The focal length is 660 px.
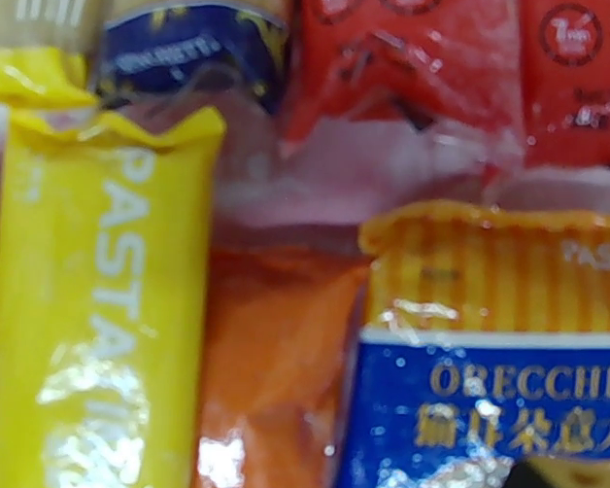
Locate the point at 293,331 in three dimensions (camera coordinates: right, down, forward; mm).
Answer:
(-4, 32, 238)

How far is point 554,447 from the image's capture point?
223 mm

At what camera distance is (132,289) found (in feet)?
0.688

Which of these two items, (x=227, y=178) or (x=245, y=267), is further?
(x=227, y=178)

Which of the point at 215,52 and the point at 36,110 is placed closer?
the point at 215,52

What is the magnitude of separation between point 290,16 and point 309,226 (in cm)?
10.8

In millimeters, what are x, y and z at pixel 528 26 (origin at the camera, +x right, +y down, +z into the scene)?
(73, -67, 189)

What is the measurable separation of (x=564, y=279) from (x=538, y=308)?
1.7 centimetres

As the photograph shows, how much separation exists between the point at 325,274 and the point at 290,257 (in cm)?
1.8

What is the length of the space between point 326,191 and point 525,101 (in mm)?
120

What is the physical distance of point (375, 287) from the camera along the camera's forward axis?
0.818 feet

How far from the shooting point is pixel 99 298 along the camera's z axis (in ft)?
0.689

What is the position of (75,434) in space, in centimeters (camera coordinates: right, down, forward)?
(-7.9, 6.8, 21.1)

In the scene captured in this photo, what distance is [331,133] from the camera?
0.962 ft

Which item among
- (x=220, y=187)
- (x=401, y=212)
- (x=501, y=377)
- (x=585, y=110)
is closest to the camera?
(x=585, y=110)

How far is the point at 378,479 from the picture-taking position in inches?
9.54

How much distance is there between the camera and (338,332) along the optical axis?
0.242 meters

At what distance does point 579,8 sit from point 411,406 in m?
0.155

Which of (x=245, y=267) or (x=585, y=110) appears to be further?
(x=245, y=267)

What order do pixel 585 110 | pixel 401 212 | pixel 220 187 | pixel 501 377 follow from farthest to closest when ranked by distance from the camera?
pixel 220 187 → pixel 401 212 → pixel 501 377 → pixel 585 110

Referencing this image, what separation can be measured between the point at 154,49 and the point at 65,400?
124 mm

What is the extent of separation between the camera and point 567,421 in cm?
22.3

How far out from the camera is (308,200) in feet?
0.953
